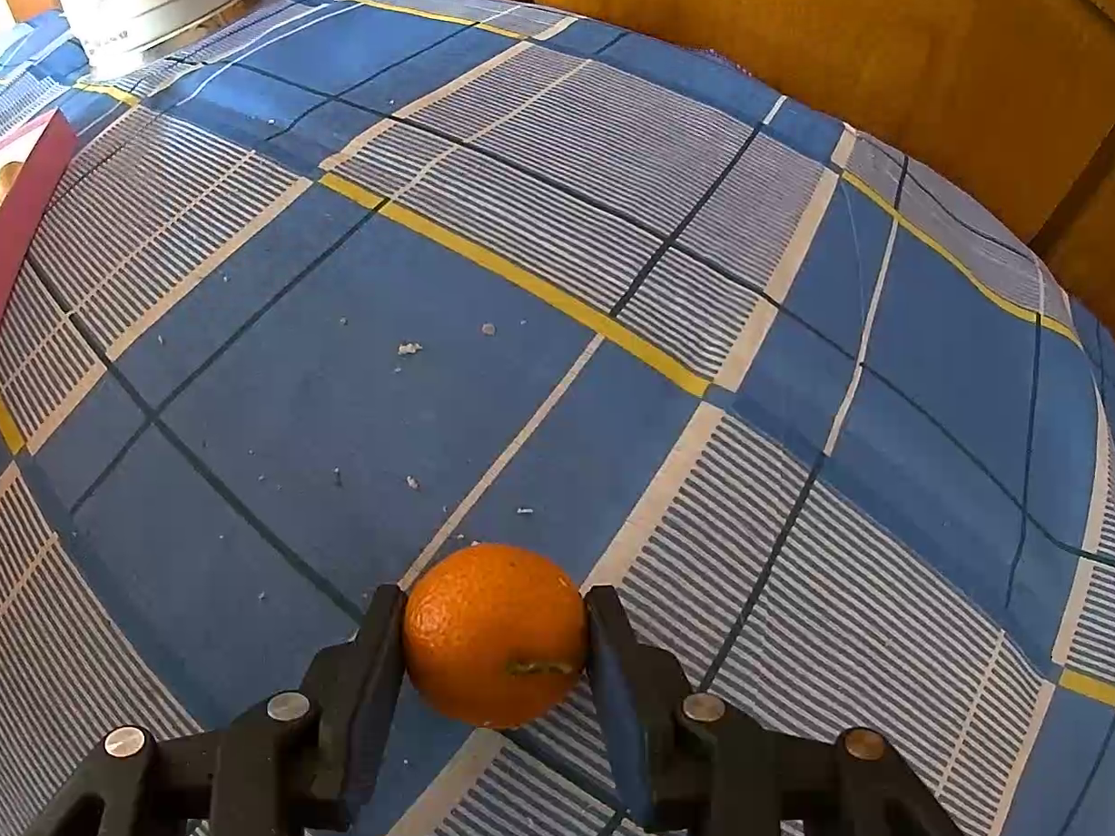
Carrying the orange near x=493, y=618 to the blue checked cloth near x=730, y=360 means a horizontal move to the right in the frame.
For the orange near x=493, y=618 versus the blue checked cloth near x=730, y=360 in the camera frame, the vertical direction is down.
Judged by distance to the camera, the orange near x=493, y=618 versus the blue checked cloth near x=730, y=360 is closer.
